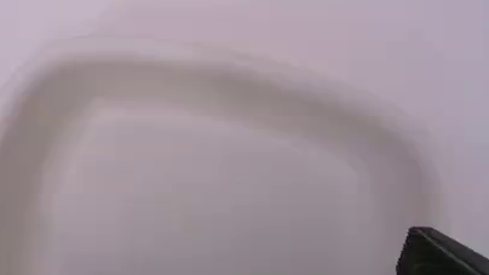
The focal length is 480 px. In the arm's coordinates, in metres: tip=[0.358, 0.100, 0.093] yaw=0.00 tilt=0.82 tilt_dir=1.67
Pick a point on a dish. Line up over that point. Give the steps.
Dish: at (197, 200)
Where the gripper would land: (208, 261)
Gap right in the picture ~ -0.004 m
Gap up in the picture ~ 0.026 m
Picture right, in the arm's axes = (cos(yaw), sin(yaw)) = (cos(0.00), sin(0.00)) = (1.000, 0.000)
Picture up, in the arm's axes = (-sin(yaw), cos(yaw)) = (0.000, 1.000)
Move = gap right * picture right + gap up * picture up = -0.004 * (1.000, 0.000) + 0.026 * (0.000, 1.000) = (-0.004, 0.026) m
Goal = tip + move = (0.358, 0.100) + (-0.004, 0.026) = (0.354, 0.126) m
Distance to move = sqrt((-0.004)**2 + 0.026**2) = 0.026 m
Lined up already (within 0.02 m)? 0.026 >= 0.02, so no
